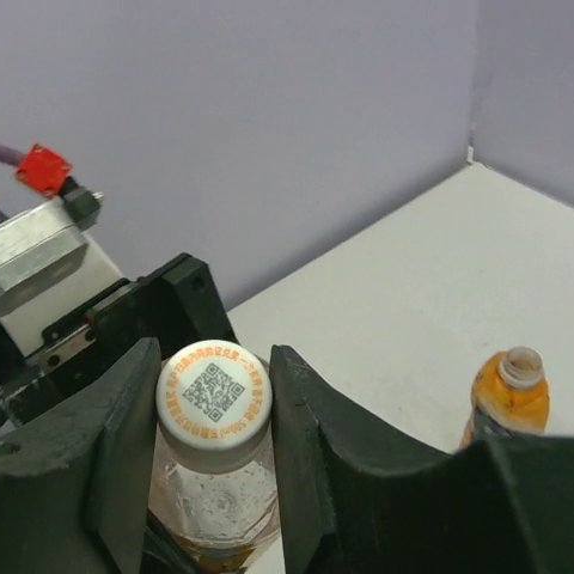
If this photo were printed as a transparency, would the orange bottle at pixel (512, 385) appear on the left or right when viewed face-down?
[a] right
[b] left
b

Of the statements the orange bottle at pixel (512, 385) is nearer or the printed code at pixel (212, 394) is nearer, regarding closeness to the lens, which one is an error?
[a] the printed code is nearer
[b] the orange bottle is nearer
b

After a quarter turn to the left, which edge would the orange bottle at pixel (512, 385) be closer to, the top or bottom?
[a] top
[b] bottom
a

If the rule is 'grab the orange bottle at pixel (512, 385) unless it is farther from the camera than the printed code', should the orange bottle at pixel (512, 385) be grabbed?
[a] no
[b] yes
a

